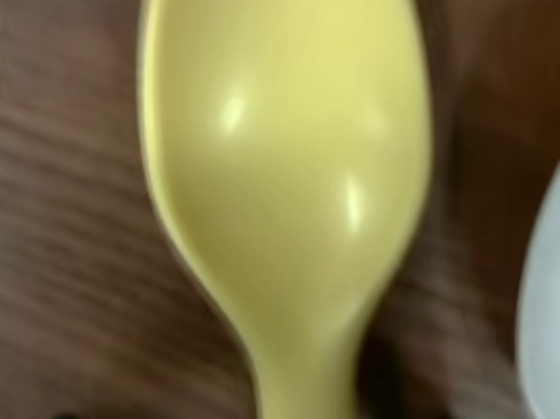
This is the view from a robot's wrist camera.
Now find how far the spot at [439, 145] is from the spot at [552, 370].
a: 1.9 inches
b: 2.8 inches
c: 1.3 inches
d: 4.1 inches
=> c
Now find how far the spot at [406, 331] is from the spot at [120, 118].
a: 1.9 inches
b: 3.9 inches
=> a
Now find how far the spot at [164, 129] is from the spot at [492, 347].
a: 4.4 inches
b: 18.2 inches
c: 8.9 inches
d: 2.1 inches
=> d
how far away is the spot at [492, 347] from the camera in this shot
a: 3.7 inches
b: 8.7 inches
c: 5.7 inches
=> a
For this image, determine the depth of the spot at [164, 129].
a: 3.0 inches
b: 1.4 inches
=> a
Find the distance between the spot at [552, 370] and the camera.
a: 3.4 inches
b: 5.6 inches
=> a
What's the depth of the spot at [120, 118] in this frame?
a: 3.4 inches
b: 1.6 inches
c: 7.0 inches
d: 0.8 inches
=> a
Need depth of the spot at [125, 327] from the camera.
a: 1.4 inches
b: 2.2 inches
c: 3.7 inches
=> c
